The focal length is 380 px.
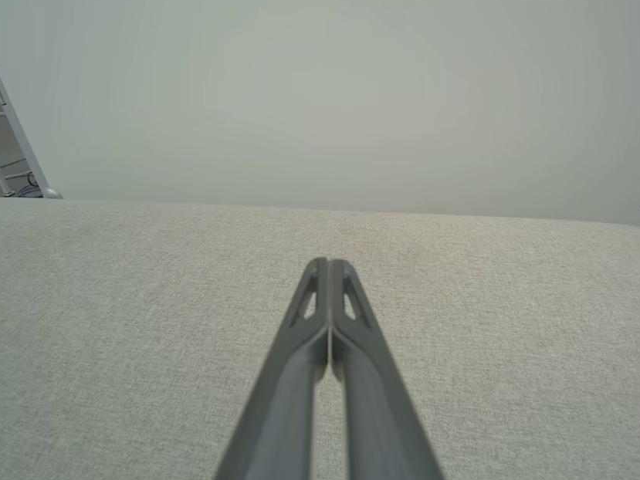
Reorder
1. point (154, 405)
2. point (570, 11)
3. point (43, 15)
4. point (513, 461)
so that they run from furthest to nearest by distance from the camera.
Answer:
point (43, 15) → point (570, 11) → point (154, 405) → point (513, 461)

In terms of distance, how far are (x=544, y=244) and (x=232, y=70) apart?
0.50 metres

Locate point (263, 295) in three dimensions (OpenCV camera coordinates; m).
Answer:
(-0.047, 0.047, 0.316)

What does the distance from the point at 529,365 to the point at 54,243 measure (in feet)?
1.48

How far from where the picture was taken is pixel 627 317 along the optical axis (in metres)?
0.30

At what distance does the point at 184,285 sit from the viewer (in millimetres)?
328

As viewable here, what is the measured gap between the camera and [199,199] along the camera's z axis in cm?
74.9

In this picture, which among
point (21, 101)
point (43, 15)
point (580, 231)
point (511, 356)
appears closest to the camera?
point (511, 356)

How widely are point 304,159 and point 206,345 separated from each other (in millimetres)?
446

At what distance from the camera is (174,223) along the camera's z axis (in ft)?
1.41

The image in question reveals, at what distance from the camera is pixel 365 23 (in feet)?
1.72

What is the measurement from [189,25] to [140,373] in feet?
1.72

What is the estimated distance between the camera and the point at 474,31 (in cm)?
50.9

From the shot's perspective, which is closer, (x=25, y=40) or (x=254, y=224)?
(x=254, y=224)

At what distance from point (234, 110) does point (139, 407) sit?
510mm

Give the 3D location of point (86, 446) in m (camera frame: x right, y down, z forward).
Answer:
(-0.137, 0.122, 0.218)

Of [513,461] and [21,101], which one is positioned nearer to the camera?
[513,461]

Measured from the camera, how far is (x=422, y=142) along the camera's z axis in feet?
2.00

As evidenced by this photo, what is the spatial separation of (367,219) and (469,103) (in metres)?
0.28

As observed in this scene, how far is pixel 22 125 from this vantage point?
0.72 metres

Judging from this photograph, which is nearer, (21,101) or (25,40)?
(25,40)

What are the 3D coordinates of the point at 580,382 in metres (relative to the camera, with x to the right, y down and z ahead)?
(0.170, 0.093, 0.247)

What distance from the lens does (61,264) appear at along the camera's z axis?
359 millimetres
